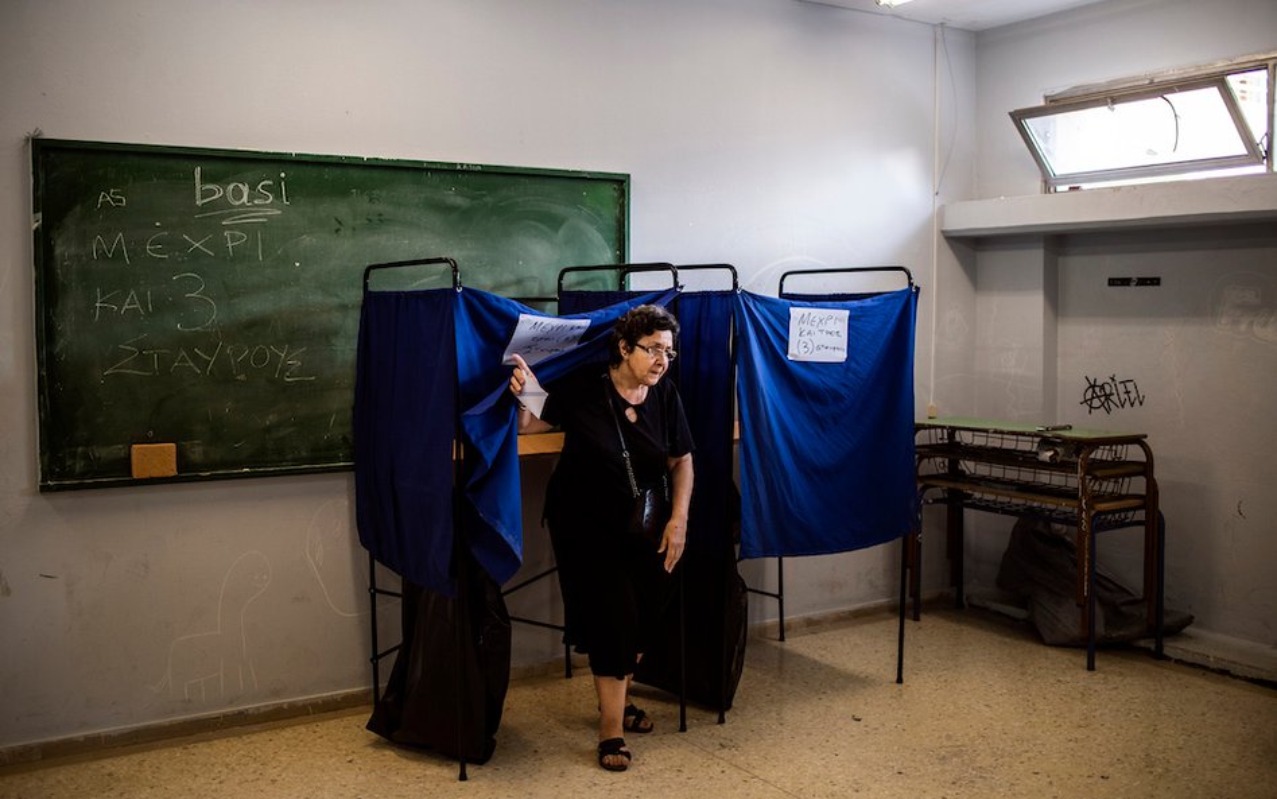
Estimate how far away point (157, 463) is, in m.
3.570
